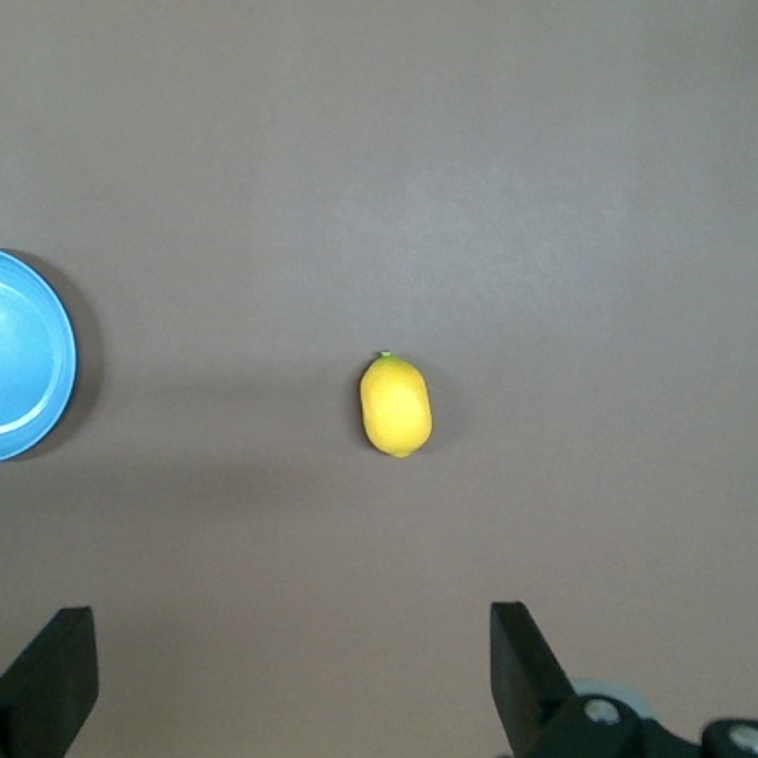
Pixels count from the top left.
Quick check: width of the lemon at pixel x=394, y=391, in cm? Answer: 5.4
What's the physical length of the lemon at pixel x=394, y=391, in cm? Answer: 9.5
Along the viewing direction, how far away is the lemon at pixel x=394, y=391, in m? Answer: 0.566
